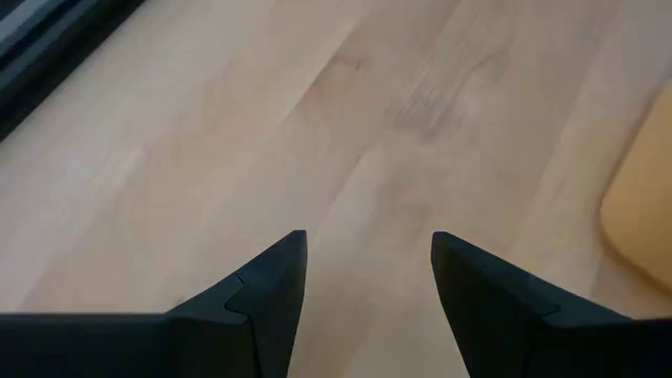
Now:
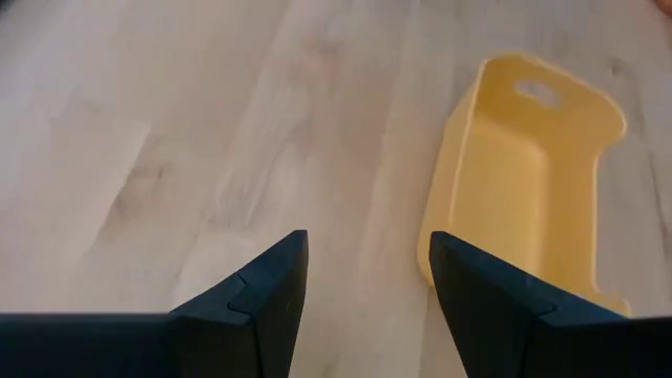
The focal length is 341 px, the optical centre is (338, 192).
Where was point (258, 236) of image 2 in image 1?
[438, 145]
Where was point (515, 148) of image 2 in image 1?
out of view
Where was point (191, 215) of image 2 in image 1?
[379, 109]
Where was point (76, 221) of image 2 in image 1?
[281, 88]
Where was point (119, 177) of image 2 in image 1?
[321, 60]
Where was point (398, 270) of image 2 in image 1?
[575, 219]
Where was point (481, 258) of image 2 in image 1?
on the gripper
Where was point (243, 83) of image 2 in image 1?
out of view
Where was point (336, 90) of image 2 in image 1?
[539, 23]
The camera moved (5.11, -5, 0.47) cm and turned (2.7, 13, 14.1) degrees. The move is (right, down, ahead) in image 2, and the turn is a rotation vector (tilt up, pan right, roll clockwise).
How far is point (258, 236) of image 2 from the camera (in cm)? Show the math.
In image 1: (438, 145)
Lens distortion: small
With the camera's turn undone = (438, 145) rotated by (-2.7, -13, -14.1) degrees = (347, 150)
Disparity in x = 347 − 258 = 89 px
Pixels from centre = 347 − 338 = 9 px
Depth = (focal length × move right − pixels from centre × move ahead) / disparity = (341 × 5.11 − 9 × 0.47) / 89 = (1742.51 − 4.23) / 89 = 1738.28 / 89 = 19.5 cm
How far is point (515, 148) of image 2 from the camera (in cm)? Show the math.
In image 1: out of view, so can't triangulate
Depth by eye ≈ 25.6 cm
